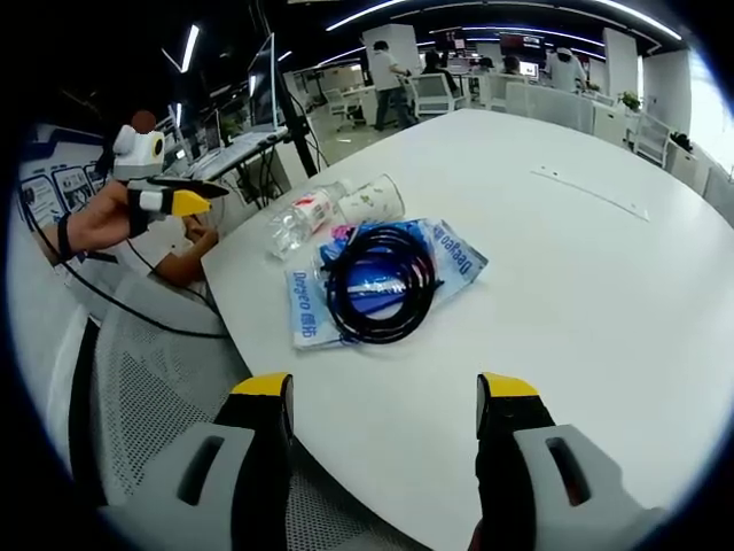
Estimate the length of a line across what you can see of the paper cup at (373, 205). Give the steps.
True size ≈ 8.0 cm
Edges: (345, 220), (398, 193)
Apparent size = √((398 - 345)² + (220 - 193)²) = 59 px
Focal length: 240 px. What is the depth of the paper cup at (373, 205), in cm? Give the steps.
Depth = focal length × true size / apparent size = 240 × 8.0 / 59 = 32.5 cm
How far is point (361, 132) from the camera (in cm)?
368.1
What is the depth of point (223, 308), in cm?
30.5
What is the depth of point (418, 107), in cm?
241.3
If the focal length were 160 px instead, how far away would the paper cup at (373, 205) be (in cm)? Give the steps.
Depth = focal length × true size / apparent size = 160 × 8.0 / 59 = 21.7 cm
